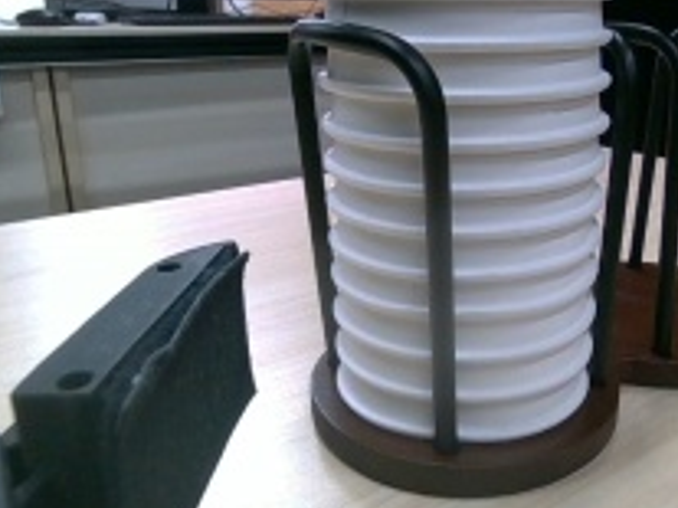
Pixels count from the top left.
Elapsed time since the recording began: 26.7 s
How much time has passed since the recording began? 26.7 seconds
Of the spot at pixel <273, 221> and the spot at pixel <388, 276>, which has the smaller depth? spot at pixel <388, 276>
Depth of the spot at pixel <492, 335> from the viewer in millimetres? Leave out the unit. 200
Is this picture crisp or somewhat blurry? It is somewhat blurry and low in detail.
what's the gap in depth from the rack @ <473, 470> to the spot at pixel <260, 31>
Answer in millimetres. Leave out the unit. 1191
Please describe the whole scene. A stack of white, ridged items stands in a dark holder with a round base and black rods, on a light wood-look table. A dark gripper finger reaches in from the lower left, and part of a similar holder is visible at the right edge. Behind the table are grey cabinet-like panels with some items on top.
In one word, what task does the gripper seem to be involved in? Grasping
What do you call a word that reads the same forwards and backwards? A palindrome
